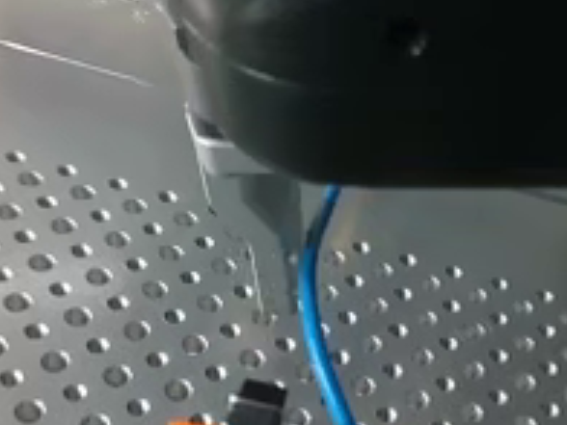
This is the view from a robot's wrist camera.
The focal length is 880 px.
Input: What distance is the point at 175,250 from the camera at, in millimetres? Reply in plain English.
Output: By my estimate, the point at 175,250 is 341 mm from the camera.
Input: Could you estimate how far the point at 1,264 is from the camera, in millimetres? Reply in plain English.
Output: The point at 1,264 lies at roughly 320 mm from the camera.
Input: If I'm looking through this camera, how far away is the point at 102,409, in millimetres? Reply in plain English.
Output: The estimated depth of the point at 102,409 from the camera is 282 mm.
